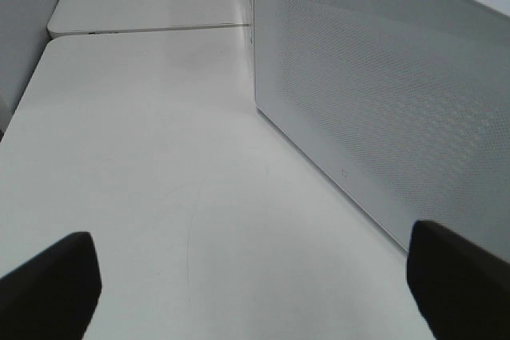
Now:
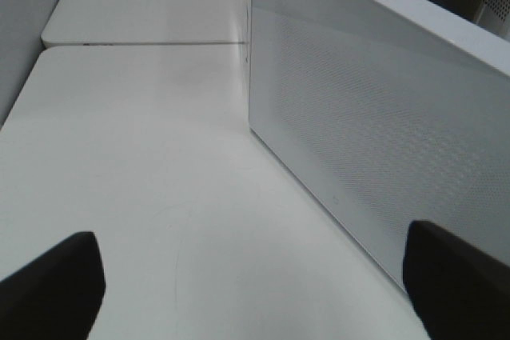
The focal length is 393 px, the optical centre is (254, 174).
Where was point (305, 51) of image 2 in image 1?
[312, 22]
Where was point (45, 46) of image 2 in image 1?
[52, 37]
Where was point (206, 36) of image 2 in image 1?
[211, 20]
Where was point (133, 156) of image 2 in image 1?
[141, 140]
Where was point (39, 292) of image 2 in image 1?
on the gripper
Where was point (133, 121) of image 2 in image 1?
[141, 106]
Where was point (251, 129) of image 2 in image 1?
[258, 108]
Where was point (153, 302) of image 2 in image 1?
[167, 281]
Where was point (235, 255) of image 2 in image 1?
[246, 233]
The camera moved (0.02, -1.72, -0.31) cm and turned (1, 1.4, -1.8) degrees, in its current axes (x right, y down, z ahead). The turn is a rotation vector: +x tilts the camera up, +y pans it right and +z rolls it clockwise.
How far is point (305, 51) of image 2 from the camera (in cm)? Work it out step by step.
Same point in image 1: (312, 22)
Lens distortion: small
With the camera's turn undone = (312, 22) rotated by (-1, -1.4, 1.8) degrees = (306, 32)
Parallax in y = 32 − 51 = -19 px
Pixels from centre = 32 − 174 = -142 px
Depth = (focal length × move down − pixels from centre × move ahead) / parallax = (393 × (-1.72) − (-142) × (-0.31)) / (-19) = (-675.96 − 44.02) / (-19) = -719.98 / (-19) = 37.9 cm
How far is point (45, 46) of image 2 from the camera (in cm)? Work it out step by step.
Same point in image 1: (52, 37)
Lens distortion: small
With the camera's turn undone = (52, 37) rotated by (-1, -1.4, 1.8) degrees = (45, 36)
Parallax in y = 36 − 46 = -10 px
Pixels from centre = 36 − 174 = -138 px
Depth = (focal length × move down − pixels from centre × move ahead) / parallax = (393 × (-1.72) − (-138) × (-0.31)) / (-10) = (-675.96 − 42.78) / (-10) = -718.74 / (-10) = 71.9 cm
